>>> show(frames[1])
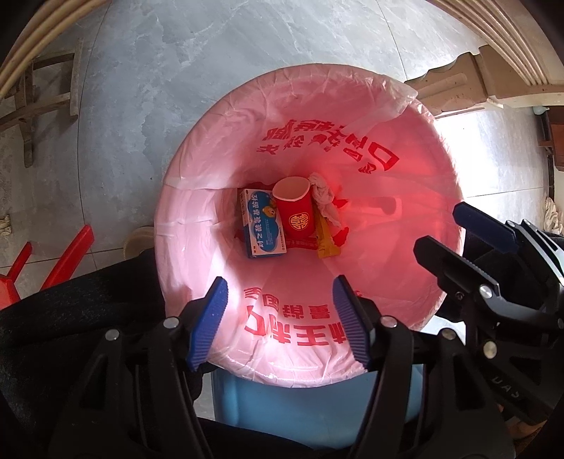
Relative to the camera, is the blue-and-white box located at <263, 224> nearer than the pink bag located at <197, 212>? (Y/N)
N
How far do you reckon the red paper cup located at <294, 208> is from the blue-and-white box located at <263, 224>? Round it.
~0.06 meters
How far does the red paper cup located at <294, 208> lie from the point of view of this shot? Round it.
Estimated at 0.32 meters.
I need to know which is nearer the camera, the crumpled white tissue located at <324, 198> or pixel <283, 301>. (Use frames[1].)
Pixel <283, 301> is closer to the camera.
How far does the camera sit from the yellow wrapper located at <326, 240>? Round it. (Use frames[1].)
It's 0.34 meters away.
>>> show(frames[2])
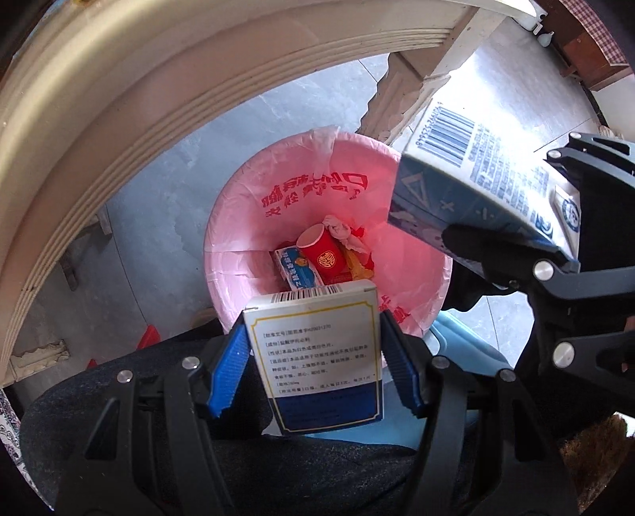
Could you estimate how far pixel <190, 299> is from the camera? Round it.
About 0.48 meters from the camera.
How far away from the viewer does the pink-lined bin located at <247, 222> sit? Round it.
It's roughly 0.28 meters from the lens.
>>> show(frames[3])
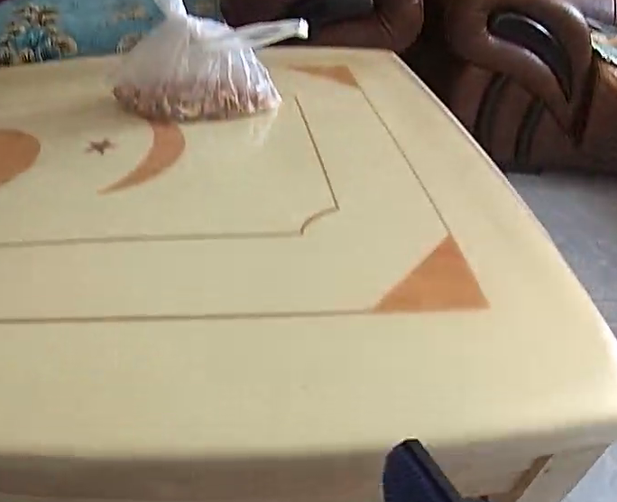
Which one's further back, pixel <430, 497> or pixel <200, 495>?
That's pixel <200, 495>.
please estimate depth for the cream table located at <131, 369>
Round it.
Roughly 0.35 meters.
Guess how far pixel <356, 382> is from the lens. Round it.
Roughly 0.36 meters.
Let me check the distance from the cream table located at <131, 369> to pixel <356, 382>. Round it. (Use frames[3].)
About 0.15 meters apart.
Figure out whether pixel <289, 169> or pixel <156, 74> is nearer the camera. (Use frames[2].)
The nearer one is pixel <156, 74>.
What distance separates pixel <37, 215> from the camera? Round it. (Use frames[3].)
0.48 meters, roughly.
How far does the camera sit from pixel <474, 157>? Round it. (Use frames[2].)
Depth: 0.07 meters.
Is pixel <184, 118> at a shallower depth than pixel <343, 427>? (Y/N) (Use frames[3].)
N
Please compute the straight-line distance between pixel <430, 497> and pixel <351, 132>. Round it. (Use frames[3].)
Around 0.60 meters, point to point.
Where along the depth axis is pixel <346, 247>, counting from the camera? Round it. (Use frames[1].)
It's about 0.32 meters away.
